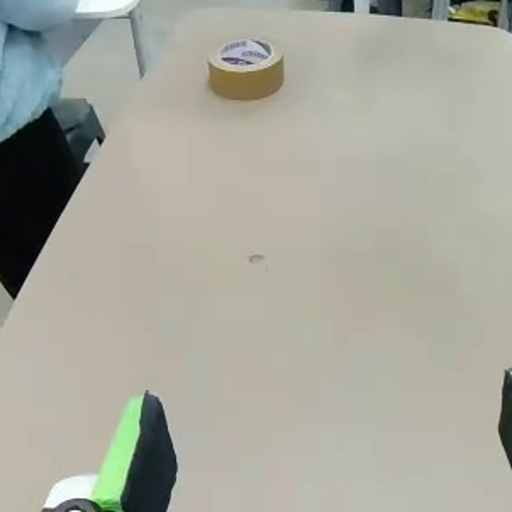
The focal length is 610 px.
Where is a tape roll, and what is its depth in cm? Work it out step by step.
Pixel: (246, 66)
Endpoints: (209, 69), (283, 69)
Size in the image = 283 - 209 = 74 px
Real size ≈ 10.5 cm
Depth = focal length * real size / size in the image = 610 * 10.5 / 74 = 86.6 cm
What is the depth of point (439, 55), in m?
0.93
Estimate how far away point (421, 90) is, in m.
0.86
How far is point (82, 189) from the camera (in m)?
0.71
